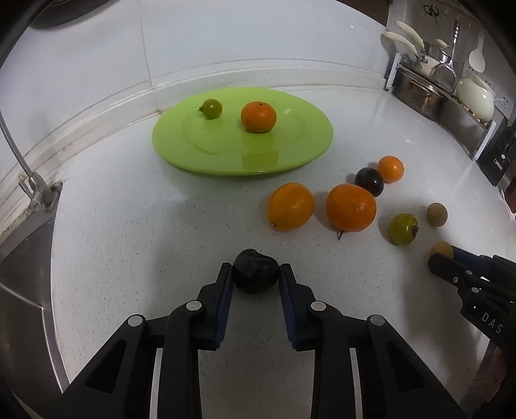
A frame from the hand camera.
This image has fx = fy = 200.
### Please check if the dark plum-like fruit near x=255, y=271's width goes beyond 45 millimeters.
no

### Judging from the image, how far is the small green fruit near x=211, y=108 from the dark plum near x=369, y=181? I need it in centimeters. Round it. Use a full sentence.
The straight-line distance between the small green fruit near x=211, y=108 and the dark plum near x=369, y=181 is 20 centimeters.

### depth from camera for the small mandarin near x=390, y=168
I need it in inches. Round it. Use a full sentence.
The distance from the camera to the small mandarin near x=390, y=168 is 7 inches.

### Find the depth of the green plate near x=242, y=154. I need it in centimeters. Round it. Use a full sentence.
The green plate near x=242, y=154 lies at roughly 19 centimeters from the camera.

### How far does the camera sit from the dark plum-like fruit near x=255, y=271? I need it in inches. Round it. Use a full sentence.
Along the camera's viewing axis, the dark plum-like fruit near x=255, y=271 is 4 inches out.

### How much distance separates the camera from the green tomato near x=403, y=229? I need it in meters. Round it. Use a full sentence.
The camera sees the green tomato near x=403, y=229 at a depth of 0.13 meters.

